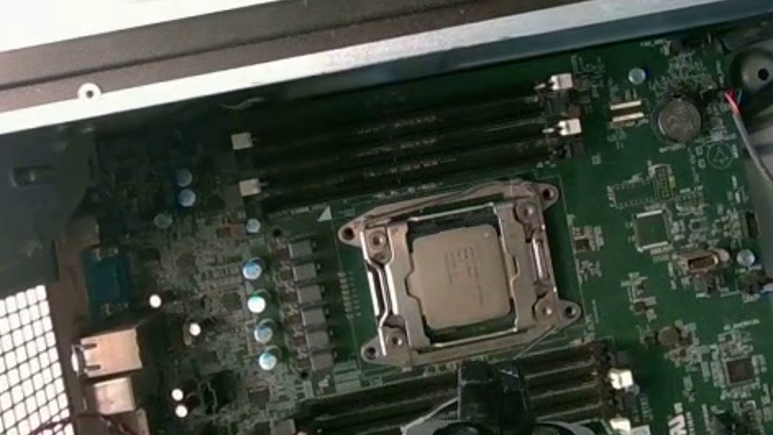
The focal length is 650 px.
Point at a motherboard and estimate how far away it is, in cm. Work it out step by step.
Position in the image: (306, 258)
Opposite edges: (136, 337), (758, 255)
Span in the image = √((758 - 136)² + (337 - 255)²) = 627 px
True span ≈ 28.1 cm
Depth = focal length · true span / span in the image = 650 · 28.1 / 627 = 29.1 cm
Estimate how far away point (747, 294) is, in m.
0.306
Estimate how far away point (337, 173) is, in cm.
29.5
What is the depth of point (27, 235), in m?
0.217
